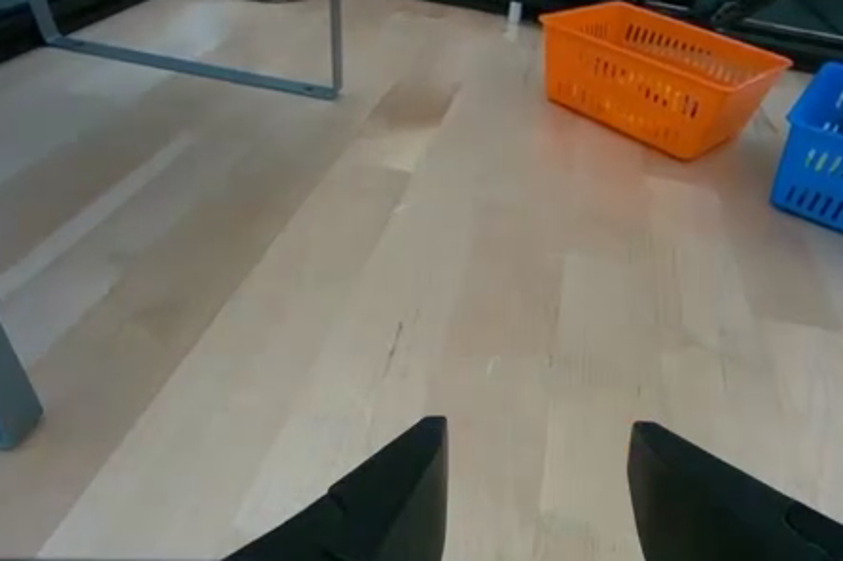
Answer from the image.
> To lose sight of the orange plastic basket at x=663, y=78 as quickly as possible by panning, which way should the camera go, left or right?
left
> Poking the orange plastic basket at x=663, y=78 so it moves toward the image's vertical centre line: right or left side?
right
